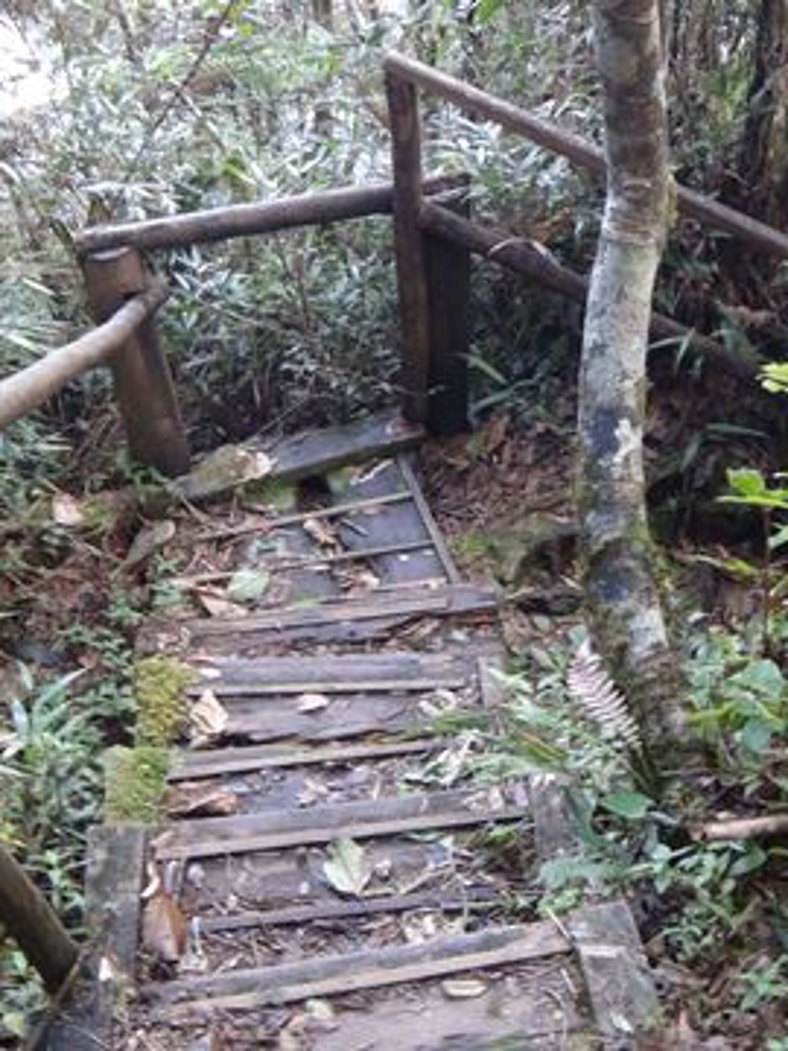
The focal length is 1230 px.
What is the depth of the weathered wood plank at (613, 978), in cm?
224.6
